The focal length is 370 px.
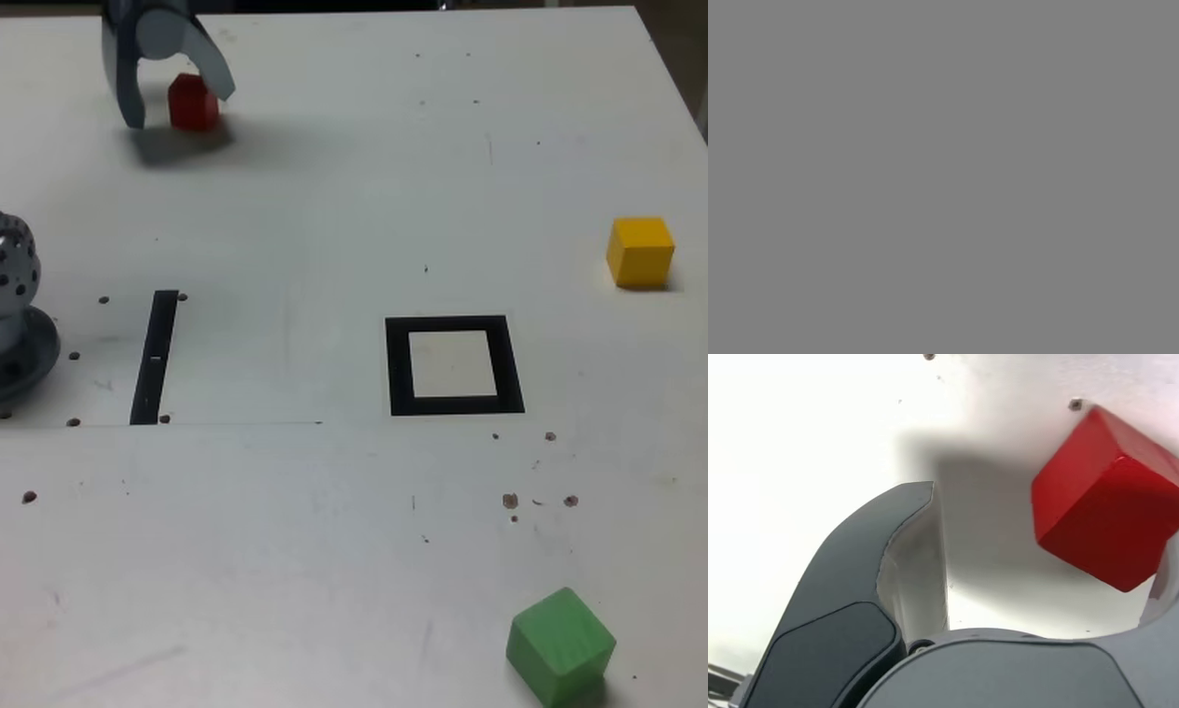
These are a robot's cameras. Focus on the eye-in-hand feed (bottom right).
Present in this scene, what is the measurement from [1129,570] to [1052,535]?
0.027 m

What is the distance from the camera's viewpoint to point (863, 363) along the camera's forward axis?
5.36 inches

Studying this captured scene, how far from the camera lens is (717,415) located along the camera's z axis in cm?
16.8

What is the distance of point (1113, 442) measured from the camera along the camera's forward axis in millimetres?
103

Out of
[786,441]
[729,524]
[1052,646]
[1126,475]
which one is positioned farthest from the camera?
[729,524]

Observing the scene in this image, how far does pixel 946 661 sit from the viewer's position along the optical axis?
62 mm

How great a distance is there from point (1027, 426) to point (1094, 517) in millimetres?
47

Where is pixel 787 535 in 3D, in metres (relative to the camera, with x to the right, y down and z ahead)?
(-0.090, 0.003, 0.208)

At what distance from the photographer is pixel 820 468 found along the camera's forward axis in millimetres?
173

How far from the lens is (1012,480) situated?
0.503 feet

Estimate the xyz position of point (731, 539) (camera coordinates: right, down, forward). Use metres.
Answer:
(-0.132, 0.005, 0.224)

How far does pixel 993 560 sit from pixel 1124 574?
73mm

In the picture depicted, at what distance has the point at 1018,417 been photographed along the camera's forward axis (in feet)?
0.446

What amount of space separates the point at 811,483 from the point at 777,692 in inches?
5.22

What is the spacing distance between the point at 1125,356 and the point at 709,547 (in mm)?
252

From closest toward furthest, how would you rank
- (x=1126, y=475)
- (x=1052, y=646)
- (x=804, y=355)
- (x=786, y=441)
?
(x=1052, y=646) < (x=1126, y=475) < (x=804, y=355) < (x=786, y=441)

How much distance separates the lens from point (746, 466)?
7.20 inches

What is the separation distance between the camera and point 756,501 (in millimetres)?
197

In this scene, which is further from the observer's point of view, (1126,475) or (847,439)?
(847,439)

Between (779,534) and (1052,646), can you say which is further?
(779,534)

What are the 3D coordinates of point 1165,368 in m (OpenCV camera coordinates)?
(0.071, -0.052, 0.116)

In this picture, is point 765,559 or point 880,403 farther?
point 765,559

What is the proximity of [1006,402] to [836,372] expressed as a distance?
68 millimetres
